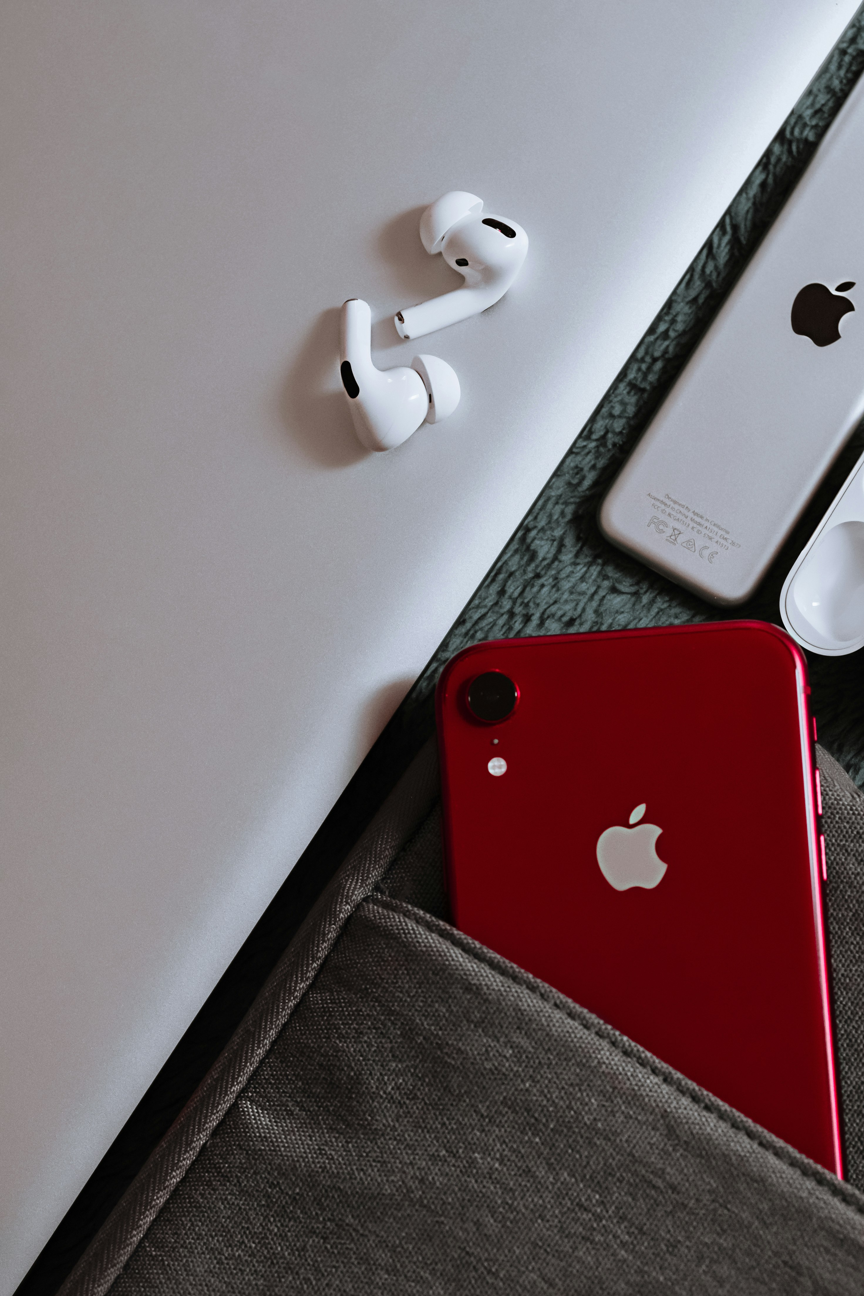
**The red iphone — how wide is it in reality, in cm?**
7.9

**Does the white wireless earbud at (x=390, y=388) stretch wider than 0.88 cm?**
yes

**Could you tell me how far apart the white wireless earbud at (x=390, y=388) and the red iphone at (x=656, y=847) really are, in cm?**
10.8

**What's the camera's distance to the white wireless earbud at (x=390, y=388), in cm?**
20.3

